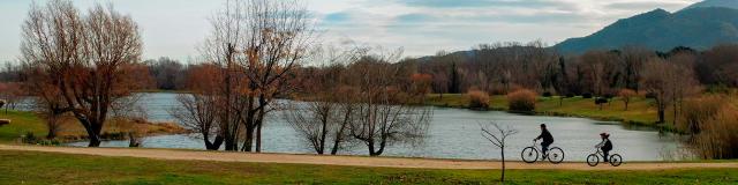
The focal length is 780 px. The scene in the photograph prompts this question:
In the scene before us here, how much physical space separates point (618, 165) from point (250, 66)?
714 inches

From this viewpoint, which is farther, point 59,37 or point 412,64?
point 412,64

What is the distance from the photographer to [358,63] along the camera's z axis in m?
46.4

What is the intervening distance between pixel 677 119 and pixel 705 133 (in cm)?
3582

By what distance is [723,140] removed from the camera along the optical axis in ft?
119

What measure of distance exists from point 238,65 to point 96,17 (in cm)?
1231

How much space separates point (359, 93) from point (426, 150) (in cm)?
638

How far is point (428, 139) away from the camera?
184 feet

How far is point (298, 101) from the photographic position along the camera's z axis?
46438mm

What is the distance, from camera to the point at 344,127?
44406 mm

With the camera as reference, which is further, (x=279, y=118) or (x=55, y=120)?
(x=279, y=118)

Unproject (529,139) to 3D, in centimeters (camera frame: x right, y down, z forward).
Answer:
(1226, 356, 5956)

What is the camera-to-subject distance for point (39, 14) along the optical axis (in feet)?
151

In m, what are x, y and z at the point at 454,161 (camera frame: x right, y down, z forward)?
(3.25, 2.59, 29.53)

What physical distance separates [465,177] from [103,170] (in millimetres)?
10651

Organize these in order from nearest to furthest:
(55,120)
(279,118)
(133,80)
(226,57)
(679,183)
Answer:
(679,183), (226,57), (133,80), (55,120), (279,118)

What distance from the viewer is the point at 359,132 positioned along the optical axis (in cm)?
4534

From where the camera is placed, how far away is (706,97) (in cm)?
6375

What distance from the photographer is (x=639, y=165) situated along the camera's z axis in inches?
1145

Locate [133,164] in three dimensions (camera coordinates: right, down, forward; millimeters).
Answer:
(-7287, 2227, 24141)

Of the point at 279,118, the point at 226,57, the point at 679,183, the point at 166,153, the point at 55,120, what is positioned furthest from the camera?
the point at 279,118

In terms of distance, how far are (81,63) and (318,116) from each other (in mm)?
14508
